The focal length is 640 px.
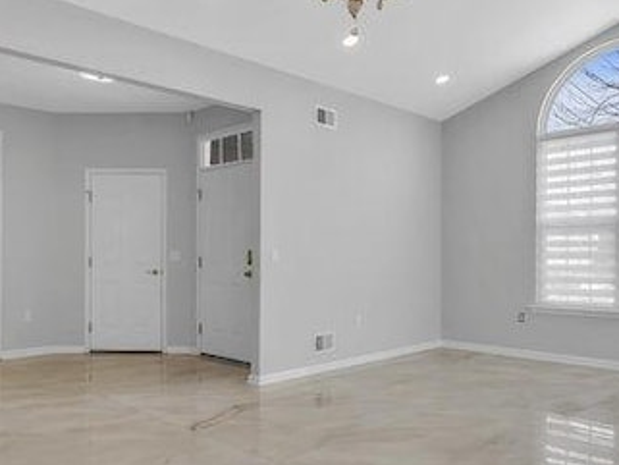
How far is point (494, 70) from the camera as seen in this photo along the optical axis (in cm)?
673

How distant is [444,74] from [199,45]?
2663 mm

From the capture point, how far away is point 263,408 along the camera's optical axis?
4777 millimetres

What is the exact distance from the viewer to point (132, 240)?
7.41 meters

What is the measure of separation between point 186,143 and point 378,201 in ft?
7.66

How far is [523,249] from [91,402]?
15.4 ft

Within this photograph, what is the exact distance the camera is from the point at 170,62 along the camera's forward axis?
488cm

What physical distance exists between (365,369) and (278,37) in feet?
10.7

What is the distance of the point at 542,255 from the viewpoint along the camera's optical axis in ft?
22.7

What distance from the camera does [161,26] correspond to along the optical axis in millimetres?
4642

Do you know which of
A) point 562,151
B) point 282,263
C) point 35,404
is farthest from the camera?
point 562,151

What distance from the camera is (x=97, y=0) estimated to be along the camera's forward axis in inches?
165

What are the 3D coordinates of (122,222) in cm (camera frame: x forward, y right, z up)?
(742, -218, 11)

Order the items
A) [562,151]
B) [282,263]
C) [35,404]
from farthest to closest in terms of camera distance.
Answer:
[562,151], [282,263], [35,404]

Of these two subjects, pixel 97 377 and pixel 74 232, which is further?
pixel 74 232

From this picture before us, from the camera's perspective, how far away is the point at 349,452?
3.75 meters

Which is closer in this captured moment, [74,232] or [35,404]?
[35,404]

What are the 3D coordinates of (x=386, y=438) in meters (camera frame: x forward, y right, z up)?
(4.03, 0.49, -1.31)

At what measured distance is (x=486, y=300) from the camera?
23.9 feet

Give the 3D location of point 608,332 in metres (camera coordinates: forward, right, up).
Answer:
(6.41, 3.00, -1.01)

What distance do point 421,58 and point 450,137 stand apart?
180 cm

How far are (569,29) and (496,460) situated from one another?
4418 mm

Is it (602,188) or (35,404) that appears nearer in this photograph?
(35,404)
